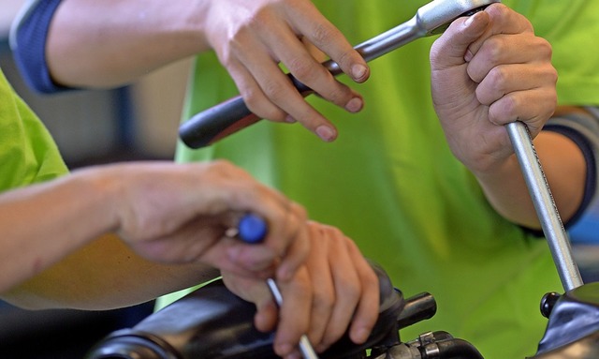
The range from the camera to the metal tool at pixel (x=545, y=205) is 1.1 m.
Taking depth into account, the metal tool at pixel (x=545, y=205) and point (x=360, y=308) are 0.2 m apart.
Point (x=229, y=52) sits 1.3 m from the camera.
